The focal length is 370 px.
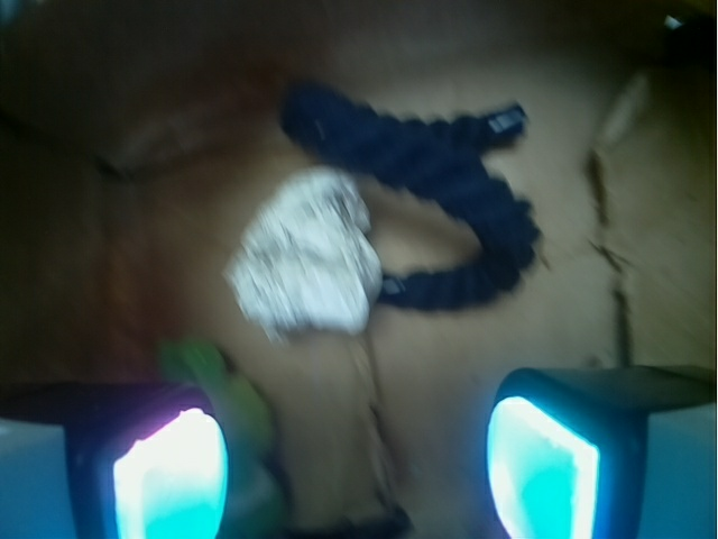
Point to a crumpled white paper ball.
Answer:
(307,256)

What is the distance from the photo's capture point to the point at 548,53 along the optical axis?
6.28 inches

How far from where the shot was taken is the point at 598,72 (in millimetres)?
156

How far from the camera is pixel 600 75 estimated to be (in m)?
0.156

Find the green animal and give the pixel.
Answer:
(219, 387)

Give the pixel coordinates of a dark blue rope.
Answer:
(448, 197)
